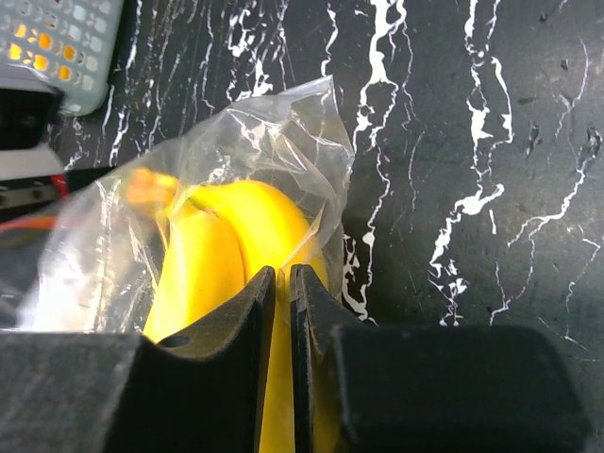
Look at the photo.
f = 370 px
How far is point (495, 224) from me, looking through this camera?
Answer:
It's 168 millimeters away.
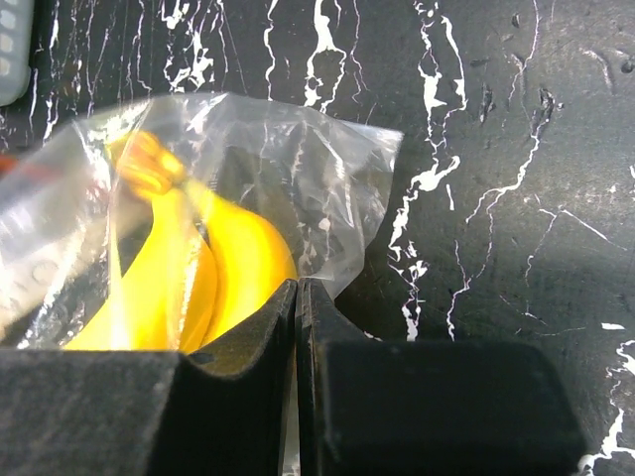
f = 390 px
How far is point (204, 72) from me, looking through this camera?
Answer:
It's 255 millimeters away.
